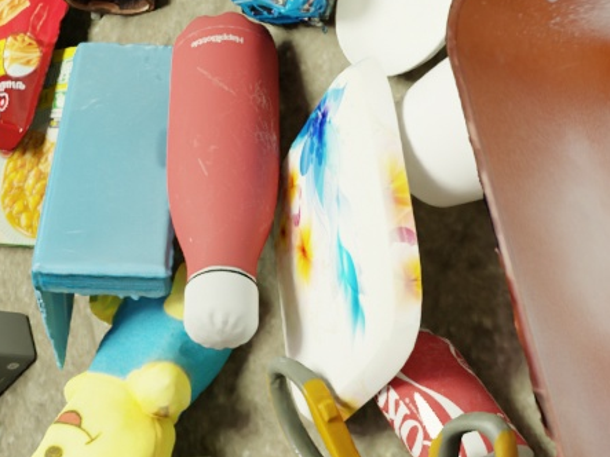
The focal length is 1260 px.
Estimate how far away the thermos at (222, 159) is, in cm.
80.1
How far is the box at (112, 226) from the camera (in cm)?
89.2
